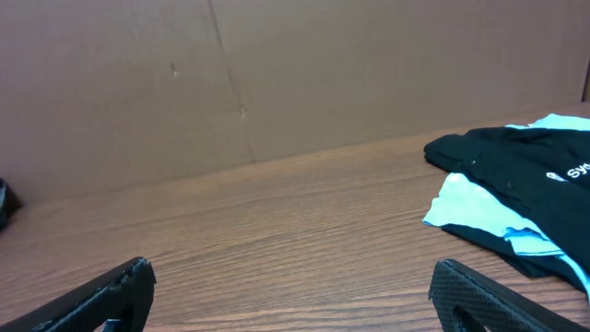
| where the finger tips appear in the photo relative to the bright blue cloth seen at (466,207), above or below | below |
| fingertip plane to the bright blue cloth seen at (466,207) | 23.7 cm |
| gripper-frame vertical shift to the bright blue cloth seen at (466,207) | 12.5 cm down |
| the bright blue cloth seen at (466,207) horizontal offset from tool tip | 20.9 cm to the right |
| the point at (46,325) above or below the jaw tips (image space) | below |
